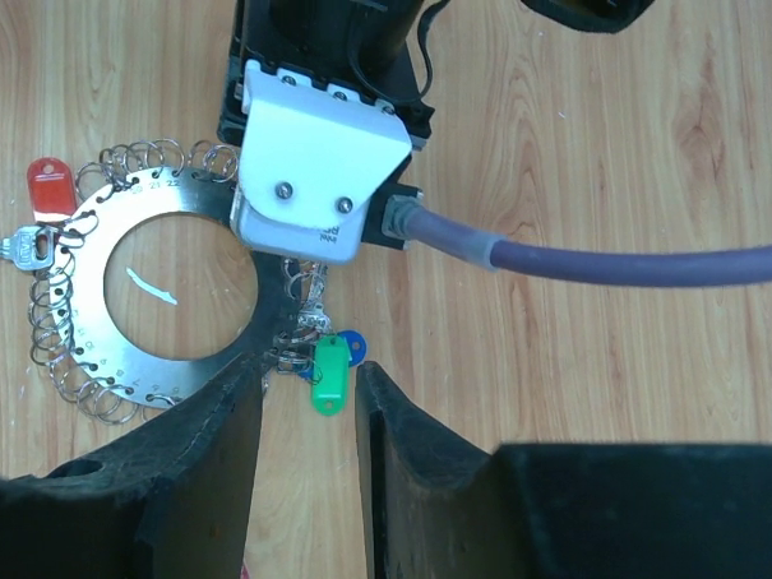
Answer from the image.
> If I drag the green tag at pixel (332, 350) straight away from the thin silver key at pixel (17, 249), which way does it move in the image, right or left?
right
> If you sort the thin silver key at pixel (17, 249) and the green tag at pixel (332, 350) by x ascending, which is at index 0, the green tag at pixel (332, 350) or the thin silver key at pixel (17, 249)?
the thin silver key
